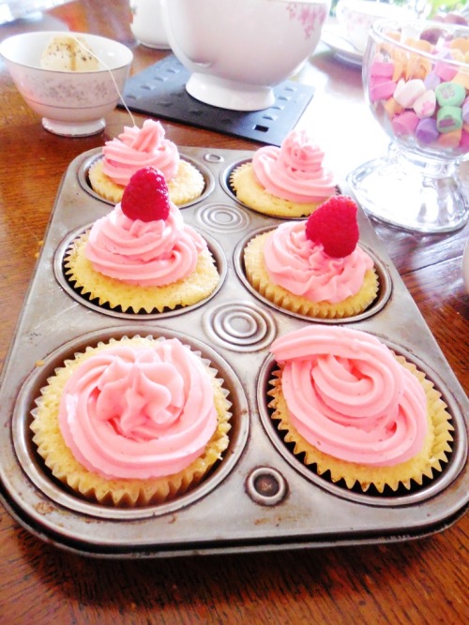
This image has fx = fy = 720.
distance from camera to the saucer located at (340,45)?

Around 58.3 cm.

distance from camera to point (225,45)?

Around 39.2 cm.

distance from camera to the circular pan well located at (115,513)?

Around 22.4 cm.

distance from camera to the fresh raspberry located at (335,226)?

Around 29.9 cm.

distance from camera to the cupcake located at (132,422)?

Around 23.9 cm.

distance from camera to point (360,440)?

Around 25.3 cm.

